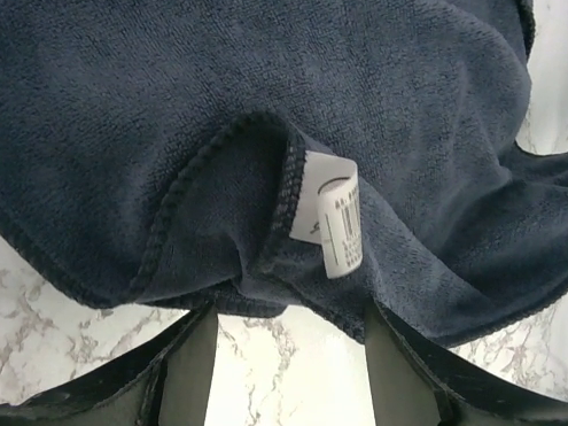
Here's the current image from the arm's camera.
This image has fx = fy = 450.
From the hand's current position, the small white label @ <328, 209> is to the right.
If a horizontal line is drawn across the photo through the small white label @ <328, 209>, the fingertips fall below it.
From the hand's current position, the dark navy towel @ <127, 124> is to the left.
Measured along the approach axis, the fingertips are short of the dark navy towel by 3.1 cm.
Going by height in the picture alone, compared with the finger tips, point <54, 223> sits higher.
